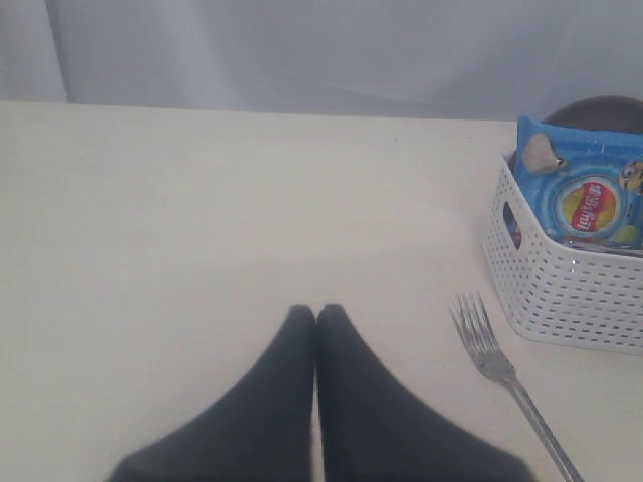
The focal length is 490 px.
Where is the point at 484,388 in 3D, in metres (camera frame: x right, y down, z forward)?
(0.108, 0.111, 0.327)

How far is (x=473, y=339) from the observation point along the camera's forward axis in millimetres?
358

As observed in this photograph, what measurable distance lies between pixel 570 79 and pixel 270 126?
19.58 inches

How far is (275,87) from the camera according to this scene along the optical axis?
0.740 metres

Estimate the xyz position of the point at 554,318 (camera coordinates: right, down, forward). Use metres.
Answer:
(0.169, 0.072, 0.360)

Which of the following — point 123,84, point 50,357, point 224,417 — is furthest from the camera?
point 123,84

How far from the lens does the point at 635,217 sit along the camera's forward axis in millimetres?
399

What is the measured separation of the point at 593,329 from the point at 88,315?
358mm

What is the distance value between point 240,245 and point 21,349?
172 mm

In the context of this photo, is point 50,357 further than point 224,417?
Yes

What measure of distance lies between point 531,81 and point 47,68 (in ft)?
2.340

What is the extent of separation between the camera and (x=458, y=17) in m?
0.709

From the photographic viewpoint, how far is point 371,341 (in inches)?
13.76

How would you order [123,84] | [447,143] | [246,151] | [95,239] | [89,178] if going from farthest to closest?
[123,84]
[447,143]
[246,151]
[89,178]
[95,239]

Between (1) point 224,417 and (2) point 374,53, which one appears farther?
(2) point 374,53

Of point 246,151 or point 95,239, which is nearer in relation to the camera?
point 95,239

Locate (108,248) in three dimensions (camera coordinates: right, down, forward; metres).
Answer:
(-0.170, 0.024, 0.401)

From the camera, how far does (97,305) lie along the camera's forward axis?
1.150 ft

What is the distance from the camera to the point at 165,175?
50.1 centimetres

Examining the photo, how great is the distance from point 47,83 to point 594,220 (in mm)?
699

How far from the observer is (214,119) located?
61.7cm

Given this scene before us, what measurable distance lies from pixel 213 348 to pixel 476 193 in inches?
13.31

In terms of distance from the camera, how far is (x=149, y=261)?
1.289 feet
